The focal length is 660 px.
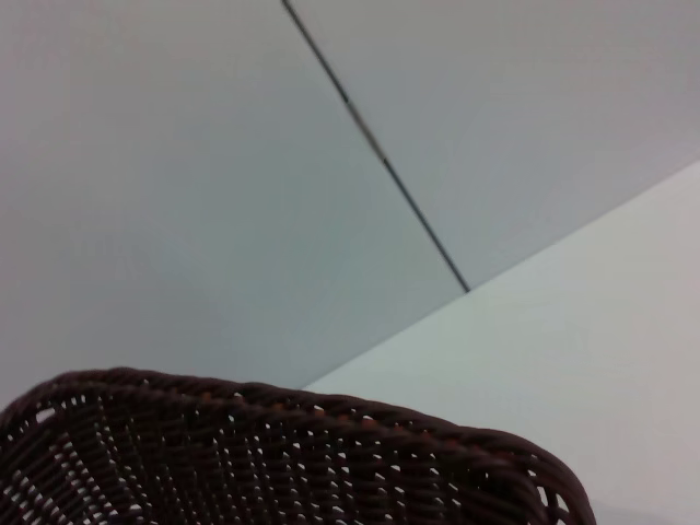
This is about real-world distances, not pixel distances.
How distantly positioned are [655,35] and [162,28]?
1.074ft

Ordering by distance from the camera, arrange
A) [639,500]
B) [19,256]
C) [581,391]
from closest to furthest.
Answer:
[639,500] → [581,391] → [19,256]

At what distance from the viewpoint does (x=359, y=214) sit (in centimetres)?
46.5

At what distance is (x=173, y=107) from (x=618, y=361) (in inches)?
12.53

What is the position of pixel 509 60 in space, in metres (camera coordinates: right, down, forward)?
(0.100, -0.135, 0.441)

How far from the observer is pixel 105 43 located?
409mm

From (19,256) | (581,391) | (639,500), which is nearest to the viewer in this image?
(639,500)

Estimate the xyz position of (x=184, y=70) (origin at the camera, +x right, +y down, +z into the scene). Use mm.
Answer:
(-109, -122, 419)

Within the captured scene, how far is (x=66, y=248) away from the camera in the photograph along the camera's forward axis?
1.487 ft

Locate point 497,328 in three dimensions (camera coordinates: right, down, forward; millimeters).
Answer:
(95, 44, 453)

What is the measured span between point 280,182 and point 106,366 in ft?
0.62

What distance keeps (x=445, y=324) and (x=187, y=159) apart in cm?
21.5

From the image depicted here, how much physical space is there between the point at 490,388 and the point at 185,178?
24.1 cm

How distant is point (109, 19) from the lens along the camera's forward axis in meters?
0.40

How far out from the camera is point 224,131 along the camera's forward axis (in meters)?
0.43

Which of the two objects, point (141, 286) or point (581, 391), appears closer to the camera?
point (581, 391)

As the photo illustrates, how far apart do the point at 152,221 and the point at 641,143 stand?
1.159 feet

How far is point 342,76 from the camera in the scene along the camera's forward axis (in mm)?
432

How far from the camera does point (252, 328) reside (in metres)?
0.49

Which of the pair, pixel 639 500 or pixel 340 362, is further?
pixel 340 362

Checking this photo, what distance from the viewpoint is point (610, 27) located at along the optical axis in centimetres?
45.0

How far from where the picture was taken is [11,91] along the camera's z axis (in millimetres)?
414

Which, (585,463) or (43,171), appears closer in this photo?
(585,463)
